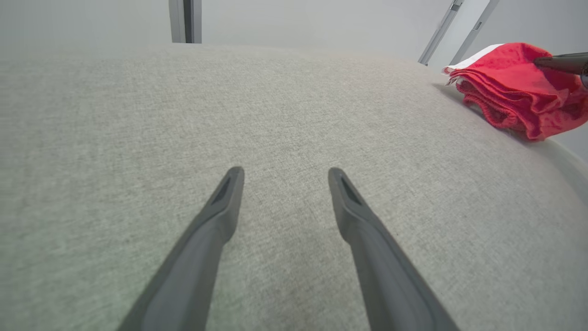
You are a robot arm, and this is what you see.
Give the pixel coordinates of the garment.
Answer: 514,92
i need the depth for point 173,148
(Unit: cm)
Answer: That's 12.9 cm.
